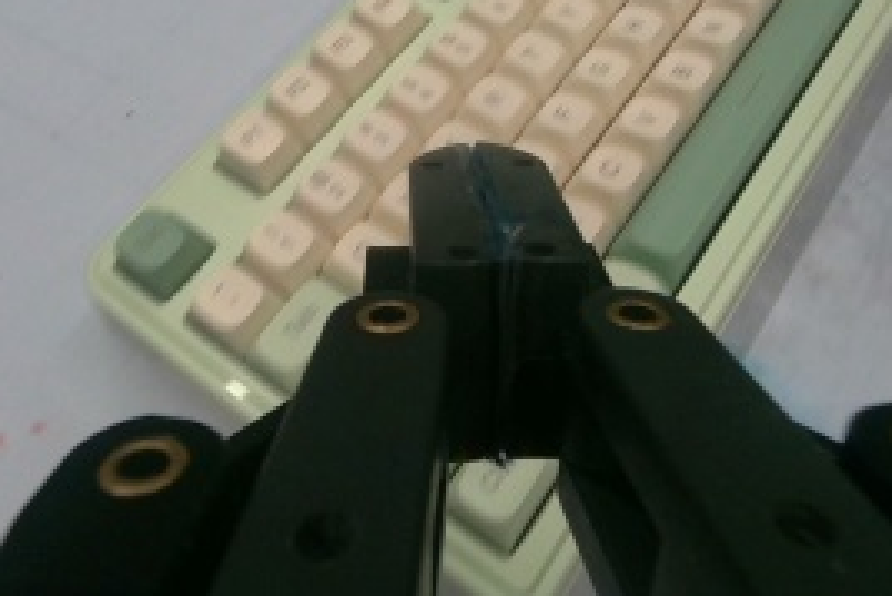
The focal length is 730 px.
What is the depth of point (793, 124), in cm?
18.9
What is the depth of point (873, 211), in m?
0.196
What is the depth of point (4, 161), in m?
0.256
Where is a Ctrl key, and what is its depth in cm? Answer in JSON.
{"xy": [161, 248], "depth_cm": 17.8}
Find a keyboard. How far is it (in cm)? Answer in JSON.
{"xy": [637, 11], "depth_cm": 20.6}
